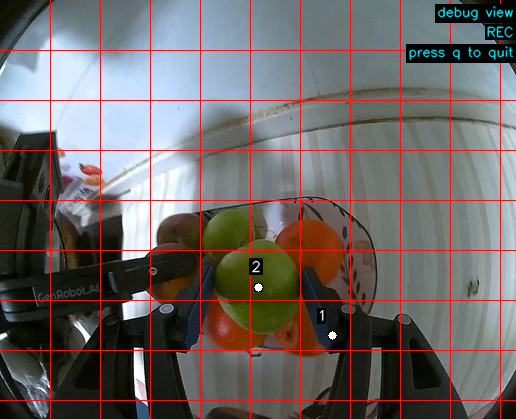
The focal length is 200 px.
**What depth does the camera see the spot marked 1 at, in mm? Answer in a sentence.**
By my estimate, the spot marked 1 is 60 mm from the camera.

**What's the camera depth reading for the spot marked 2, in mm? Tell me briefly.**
The depth of the spot marked 2 is 97 mm.

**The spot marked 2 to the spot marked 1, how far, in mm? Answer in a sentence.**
The spot marked 2 and the spot marked 1 are 46 mm apart.

